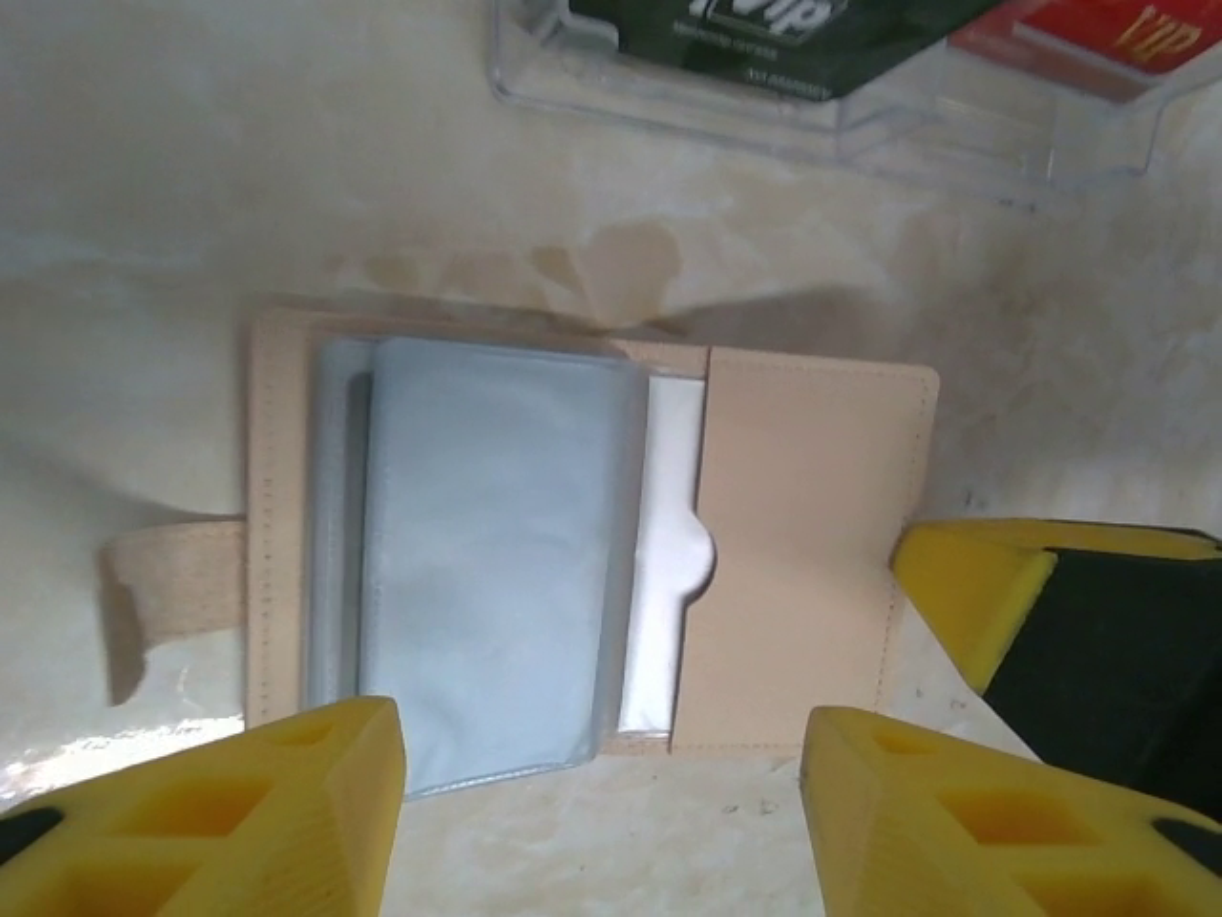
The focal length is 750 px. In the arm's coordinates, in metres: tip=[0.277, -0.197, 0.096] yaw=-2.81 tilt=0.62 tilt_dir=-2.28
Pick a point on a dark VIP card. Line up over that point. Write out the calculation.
Dark VIP card: at (812, 48)
Spot straight below the gripper: (416, 580)
Gap right in the image ≈ 0.089 m
Gap up in the image ≈ 0.115 m
Image right, in the arm's axes = (cos(yaw), sin(yaw)) = (cos(-2.81), sin(-2.81)) = (-0.946, -0.326)
Image up, in the arm's axes = (-sin(yaw), cos(yaw)) = (0.326, -0.946)
Move = gap right * image right + gap up * image up = 0.089 * (-0.946, -0.326) + 0.115 * (0.326, -0.946) = (-0.047, -0.138) m
Goal = tip + move = (0.277, -0.197) + (-0.047, -0.138) = (0.230, -0.335) m
Length of the move = sqrt((-0.047)^2 + (-0.138)^2) = 0.146 m
Already lined up (within 0.02 m)? 0.146 >= 0.02, so no
